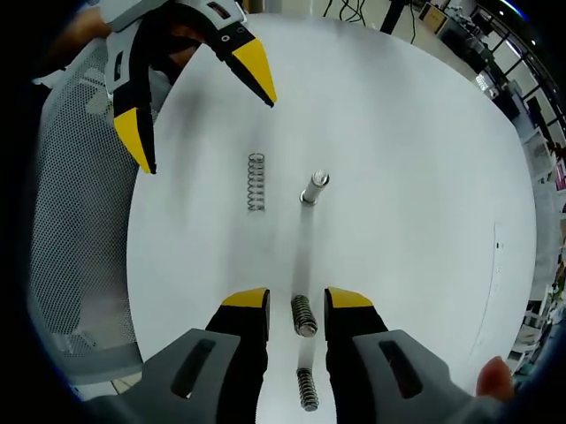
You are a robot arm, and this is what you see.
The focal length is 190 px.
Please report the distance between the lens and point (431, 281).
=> It's about 165 millimeters away.
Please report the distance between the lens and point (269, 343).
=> It's about 147 millimeters away.
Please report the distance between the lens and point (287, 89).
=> It's about 196 millimeters away.
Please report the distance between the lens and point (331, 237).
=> It's about 168 millimeters away.
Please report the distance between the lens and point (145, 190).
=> It's about 166 millimeters away.
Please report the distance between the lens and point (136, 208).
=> It's about 162 millimeters away.
